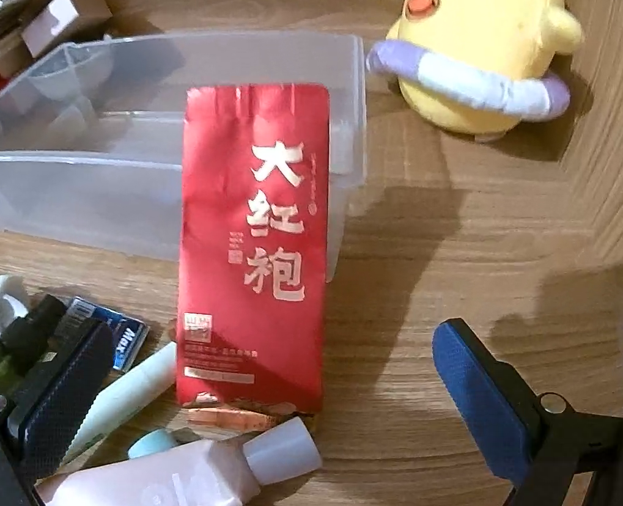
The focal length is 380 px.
Is the white cap near [283, 450] less than 0.15 m from the camera?
Options: No | Yes

Yes

Distance of the point at [555, 38] from the lens?
Options: 0.154 m | 0.070 m

0.154 m

How far apart are the white cap near [283, 450] and the point at [442, 194] in real space, point to point?
Options: 0.378 m | 0.187 m

0.187 m

Estimate how far the pale green pen-shaped tube near [126, 398] lies from the point at [453, 272] in the physical scene.
Options: 0.173 m | 0.100 m

0.173 m

dist the point at [472, 286] to the point at [229, 210]?
Options: 0.086 m | 0.139 m | 0.226 m

0.139 m

